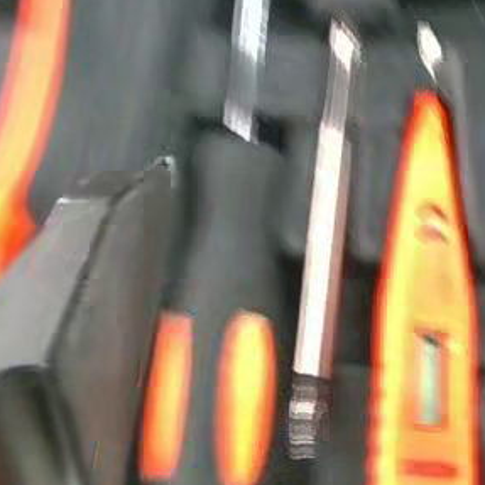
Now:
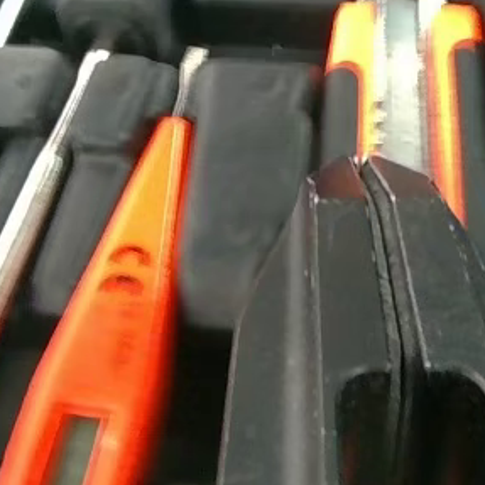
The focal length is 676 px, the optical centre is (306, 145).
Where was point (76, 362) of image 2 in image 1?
[412, 297]
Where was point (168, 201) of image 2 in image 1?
[443, 168]
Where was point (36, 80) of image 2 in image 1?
[303, 67]
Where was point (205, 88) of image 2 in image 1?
[454, 70]
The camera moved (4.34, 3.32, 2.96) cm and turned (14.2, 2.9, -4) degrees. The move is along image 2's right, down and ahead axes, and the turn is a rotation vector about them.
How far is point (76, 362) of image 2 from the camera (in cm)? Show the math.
Match in image 1: (412, 297)
Lens distortion: small
Corrected for the turn = (412, 297) rotated by (-14.2, -2.9, 4) degrees = (367, 492)
Parallax in x = 367 - 76 = 291 px
Pixels from centre = 367 - 306 = 61 px
Depth = (focal length * move right - pixels from centre * move ahead) / parallax = (676 * 4.34 - 61 * 2.96) / 291 = (2933.84 - 180.56) / 291 = 2753.28 / 291 = 9.5 cm
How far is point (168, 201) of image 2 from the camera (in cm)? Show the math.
Match in image 1: (443, 168)
Lens distortion: small
Corrected for the turn = (443, 168) rotated by (-14.2, -2.9, 4) degrees = (405, 348)
Parallax in x = 405 - 168 = 237 px
Pixels from centre = 405 - 306 = 99 px
Depth = (focal length * move right - pixels from centre * move ahead) / parallax = (676 * 4.34 - 99 * 2.96) / 237 = (2933.84 - 293.04) / 237 = 2640.8 / 237 = 11.1 cm
